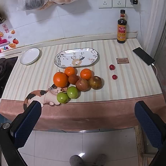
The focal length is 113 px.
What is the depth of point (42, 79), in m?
0.650
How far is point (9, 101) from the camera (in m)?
0.565
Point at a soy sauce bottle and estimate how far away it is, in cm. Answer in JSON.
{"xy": [122, 27], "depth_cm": 67.7}
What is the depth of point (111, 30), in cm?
77.4
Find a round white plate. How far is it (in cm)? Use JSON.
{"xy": [30, 55], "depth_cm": 80.2}
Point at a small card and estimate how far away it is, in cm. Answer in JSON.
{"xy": [122, 60], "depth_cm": 66.9}
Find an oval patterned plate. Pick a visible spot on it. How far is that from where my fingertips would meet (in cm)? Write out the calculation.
Where the fingertips would meet: pixel (88, 100), depth ≈ 12.9 cm
Oval patterned plate: pixel (76, 57), depth ≈ 72.3 cm
Ahead = object depth - fingertip depth = 72.3 - 12.9 = 59.4 cm
Right of the fingertips ≈ -7.1 cm
Down from the fingertips ≈ -11.5 cm
Distance = sqrt(ahead^2 + right^2 + down^2) = sqrt(59.4^2 + (-7.1)^2 + (-11.5)^2) = 60.9 cm
